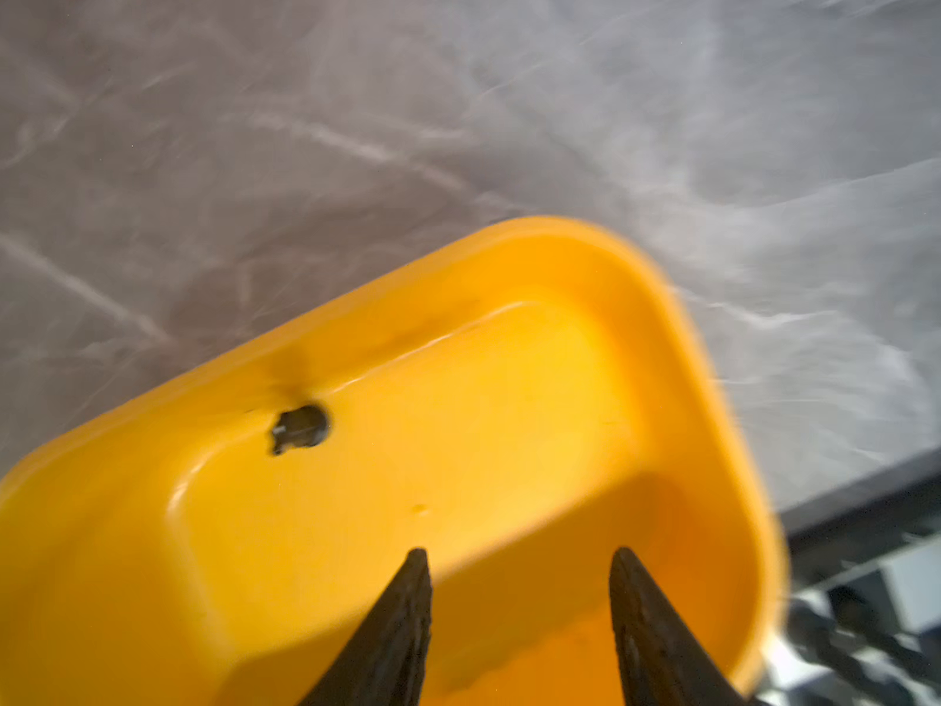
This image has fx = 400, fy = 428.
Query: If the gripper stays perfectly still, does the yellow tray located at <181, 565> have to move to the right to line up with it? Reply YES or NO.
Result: YES
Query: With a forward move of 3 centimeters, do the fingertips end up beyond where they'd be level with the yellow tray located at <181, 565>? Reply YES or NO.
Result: NO
